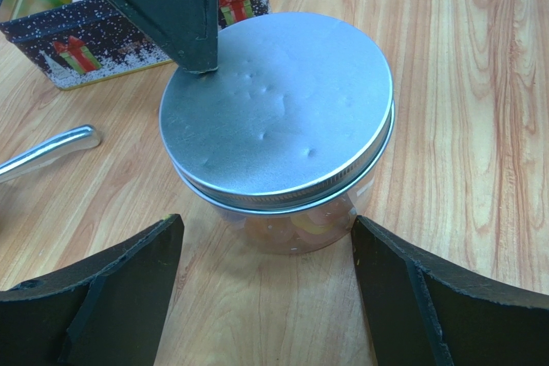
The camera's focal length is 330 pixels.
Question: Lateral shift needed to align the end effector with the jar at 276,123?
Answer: 0.3 centimetres right

